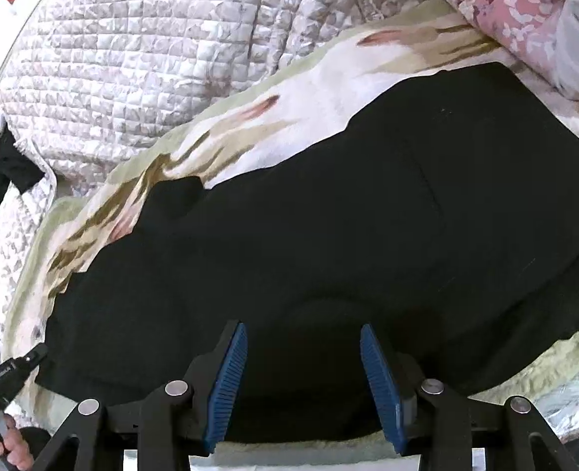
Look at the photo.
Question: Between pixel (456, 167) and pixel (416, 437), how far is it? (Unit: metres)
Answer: 0.123 m

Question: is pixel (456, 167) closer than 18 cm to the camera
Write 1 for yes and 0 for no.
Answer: 1

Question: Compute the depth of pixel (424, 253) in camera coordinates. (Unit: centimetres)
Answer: 12.7 cm

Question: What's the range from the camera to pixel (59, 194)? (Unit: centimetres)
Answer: 59.1 cm

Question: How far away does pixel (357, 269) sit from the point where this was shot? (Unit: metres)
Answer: 0.144 m

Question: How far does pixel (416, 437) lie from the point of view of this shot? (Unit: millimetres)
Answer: 58 mm

